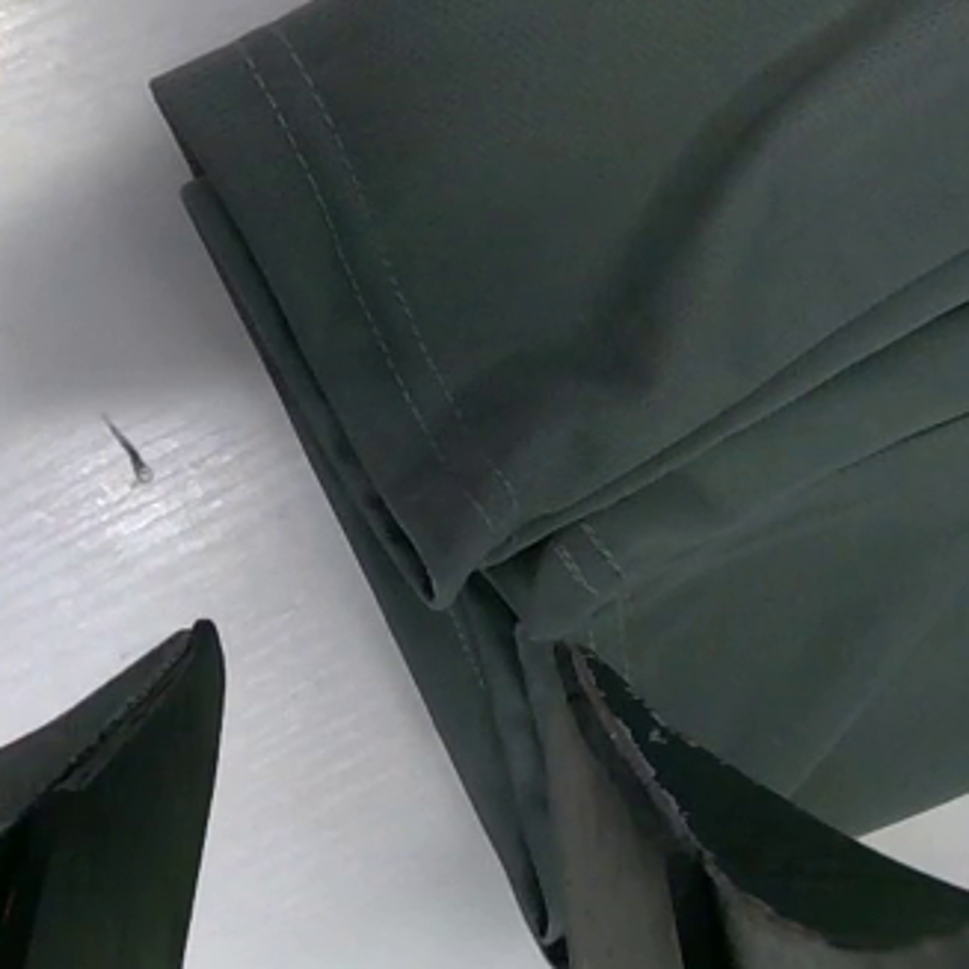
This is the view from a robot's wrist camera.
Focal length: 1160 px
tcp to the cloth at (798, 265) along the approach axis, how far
8.8 cm.

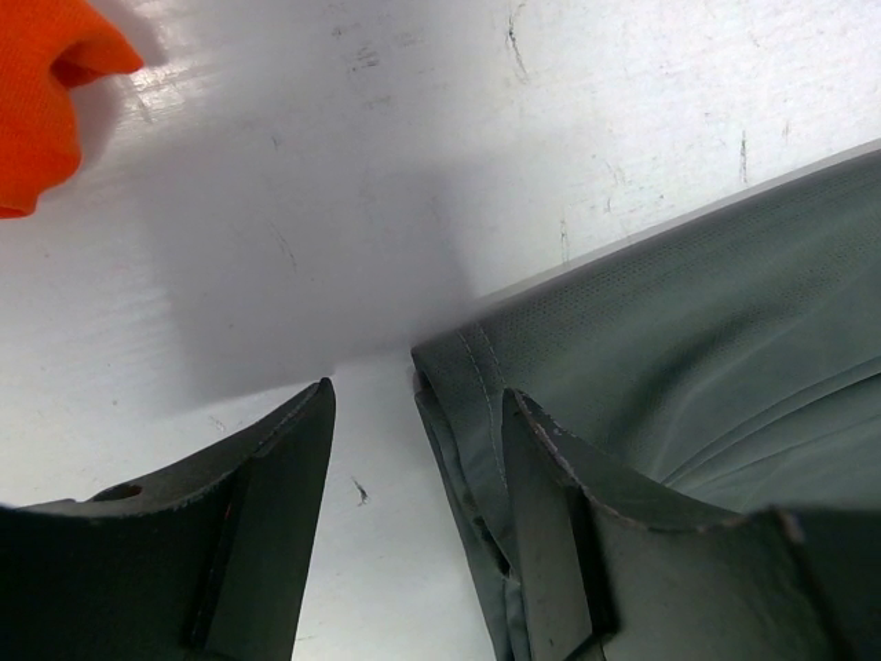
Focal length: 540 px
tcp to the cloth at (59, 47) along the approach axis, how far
0.9 cm.

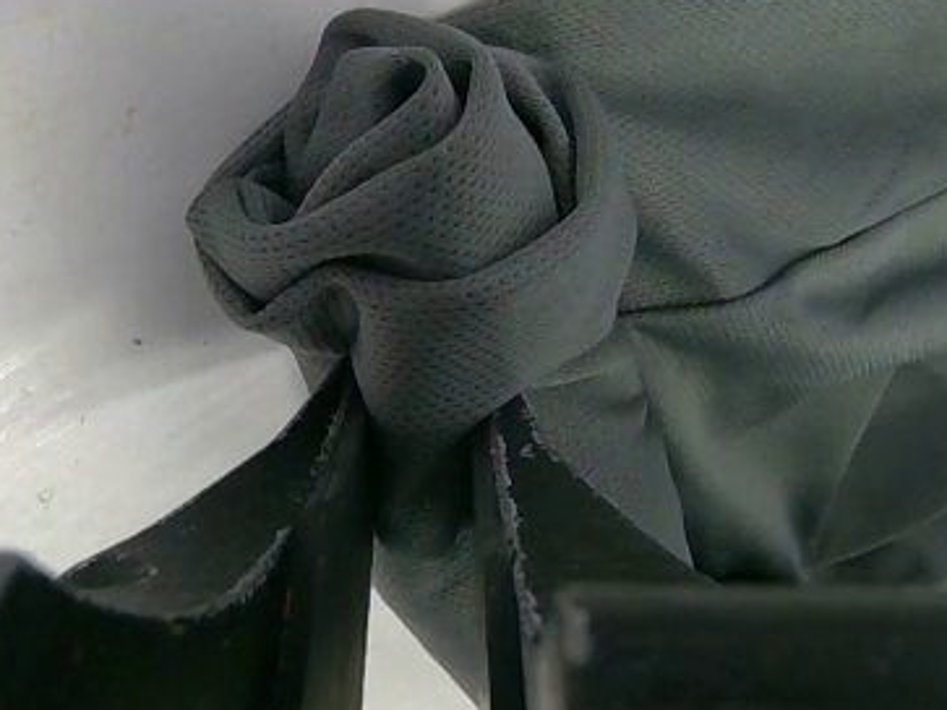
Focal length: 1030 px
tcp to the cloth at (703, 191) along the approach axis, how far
3.4 cm.

